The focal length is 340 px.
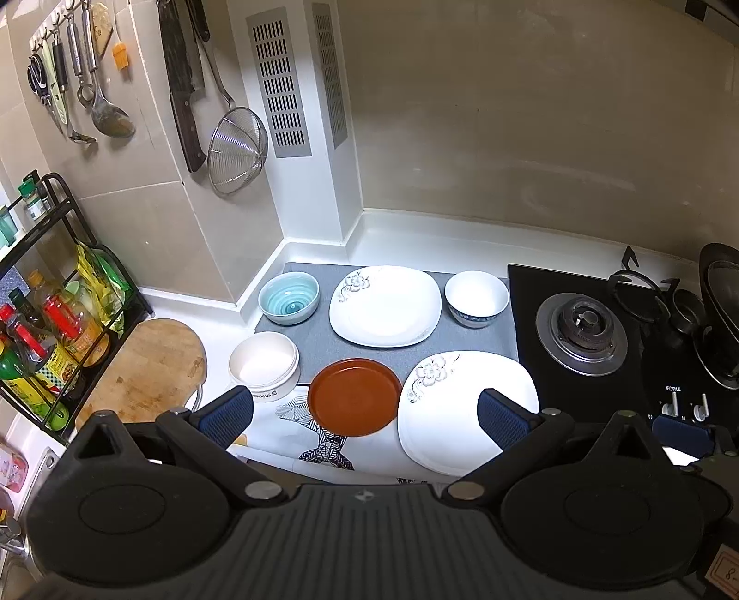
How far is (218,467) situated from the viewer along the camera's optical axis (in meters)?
0.067

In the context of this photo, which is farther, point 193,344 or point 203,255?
point 193,344

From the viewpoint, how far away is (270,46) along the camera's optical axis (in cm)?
46.1

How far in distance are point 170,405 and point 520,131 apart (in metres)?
0.871

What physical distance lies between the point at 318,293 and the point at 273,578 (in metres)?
0.624

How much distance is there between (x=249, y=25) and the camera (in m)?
0.430

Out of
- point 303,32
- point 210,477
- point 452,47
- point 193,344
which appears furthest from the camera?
point 193,344

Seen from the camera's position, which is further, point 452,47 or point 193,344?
point 193,344

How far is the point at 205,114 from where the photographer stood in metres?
0.440

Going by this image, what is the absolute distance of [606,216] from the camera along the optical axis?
656 mm

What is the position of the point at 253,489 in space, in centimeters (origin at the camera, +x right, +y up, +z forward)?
(-2.3, -3.6, 6.1)

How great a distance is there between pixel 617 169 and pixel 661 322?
1.151ft

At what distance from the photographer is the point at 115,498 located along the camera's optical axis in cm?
4.8

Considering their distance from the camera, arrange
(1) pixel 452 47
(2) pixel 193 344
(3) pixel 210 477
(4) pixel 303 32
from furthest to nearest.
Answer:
(2) pixel 193 344 → (1) pixel 452 47 → (4) pixel 303 32 → (3) pixel 210 477

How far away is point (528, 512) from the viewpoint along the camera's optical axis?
5.1 centimetres

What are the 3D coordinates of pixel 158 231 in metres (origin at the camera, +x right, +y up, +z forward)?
(-0.393, 0.151, 0.556)

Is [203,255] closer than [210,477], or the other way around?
[210,477]

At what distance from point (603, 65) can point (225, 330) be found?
37.59 inches

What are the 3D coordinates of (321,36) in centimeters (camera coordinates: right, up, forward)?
(-8.1, 49.7, 47.6)

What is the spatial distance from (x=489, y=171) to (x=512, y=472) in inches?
29.35

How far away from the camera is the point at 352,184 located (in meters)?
0.756

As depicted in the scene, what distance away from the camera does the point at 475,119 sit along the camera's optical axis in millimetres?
609

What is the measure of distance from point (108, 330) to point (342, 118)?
2.331 ft
